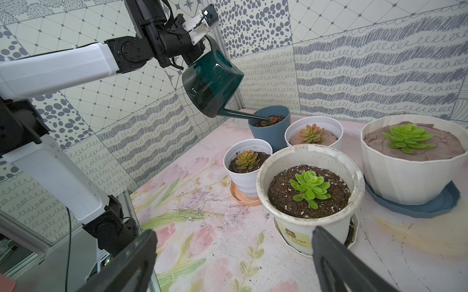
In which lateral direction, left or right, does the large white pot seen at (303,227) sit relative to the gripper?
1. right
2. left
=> 1. right
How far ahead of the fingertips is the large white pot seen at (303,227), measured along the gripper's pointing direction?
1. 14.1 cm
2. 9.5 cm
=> 2. 9.5 cm
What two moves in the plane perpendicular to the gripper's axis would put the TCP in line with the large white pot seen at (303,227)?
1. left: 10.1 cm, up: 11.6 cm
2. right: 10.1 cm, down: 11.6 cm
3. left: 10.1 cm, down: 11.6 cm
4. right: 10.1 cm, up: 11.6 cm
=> 2. right: 10.1 cm, down: 11.6 cm
